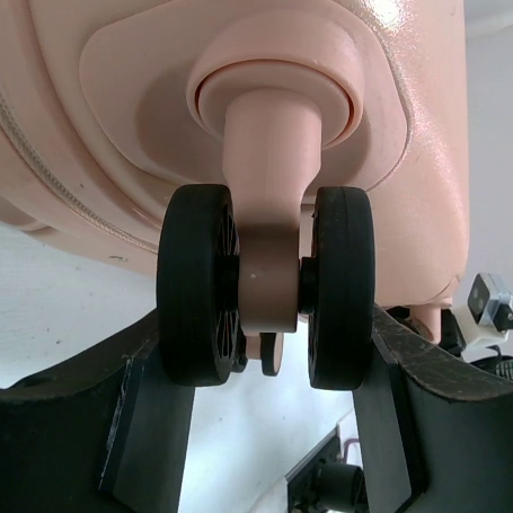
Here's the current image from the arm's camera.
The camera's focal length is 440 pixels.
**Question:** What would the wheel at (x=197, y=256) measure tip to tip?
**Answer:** 4.9cm

